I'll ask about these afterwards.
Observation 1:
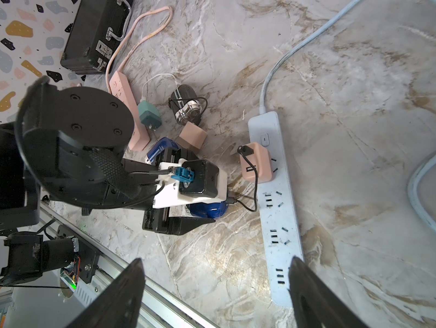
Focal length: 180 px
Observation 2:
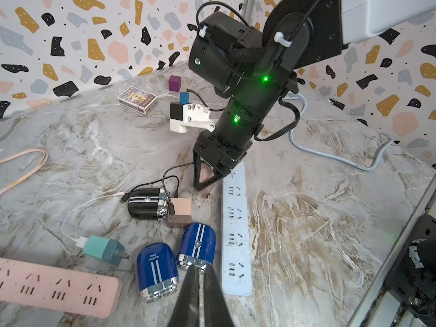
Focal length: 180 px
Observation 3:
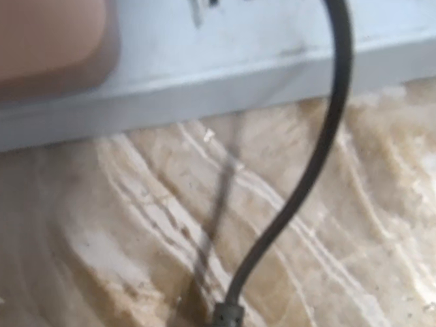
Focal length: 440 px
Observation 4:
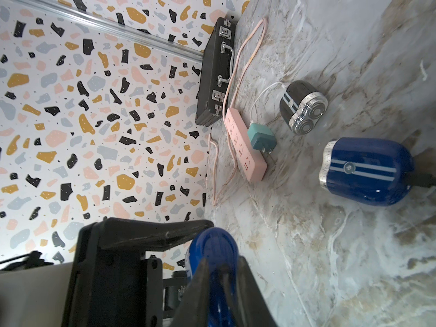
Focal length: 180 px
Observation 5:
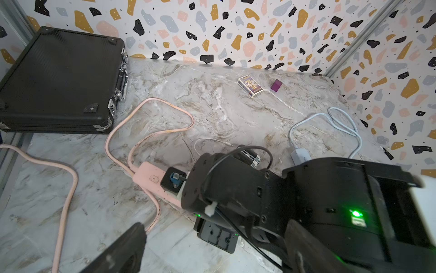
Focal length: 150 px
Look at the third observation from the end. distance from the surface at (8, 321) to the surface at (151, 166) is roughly 4.8 centimetres
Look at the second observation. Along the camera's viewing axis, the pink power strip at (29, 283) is 21.4 centimetres out.
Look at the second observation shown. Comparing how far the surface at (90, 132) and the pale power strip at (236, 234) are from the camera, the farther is the surface at (90, 132).
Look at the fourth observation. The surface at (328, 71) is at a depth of 23.8 centimetres.
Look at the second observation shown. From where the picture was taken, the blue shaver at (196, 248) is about 27.5 centimetres away.
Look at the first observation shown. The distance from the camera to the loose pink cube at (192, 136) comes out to 32.4 centimetres.
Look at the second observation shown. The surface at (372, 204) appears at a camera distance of 41.6 centimetres.
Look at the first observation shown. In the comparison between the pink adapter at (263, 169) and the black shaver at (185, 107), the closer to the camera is the pink adapter.
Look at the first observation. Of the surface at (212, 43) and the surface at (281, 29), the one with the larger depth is the surface at (212, 43).
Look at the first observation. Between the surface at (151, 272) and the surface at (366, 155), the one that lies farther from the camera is the surface at (151, 272).
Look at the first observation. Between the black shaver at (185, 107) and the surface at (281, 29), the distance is 20.5 centimetres.
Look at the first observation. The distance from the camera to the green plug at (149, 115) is 37.5 centimetres.
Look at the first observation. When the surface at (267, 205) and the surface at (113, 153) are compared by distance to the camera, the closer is the surface at (113, 153).
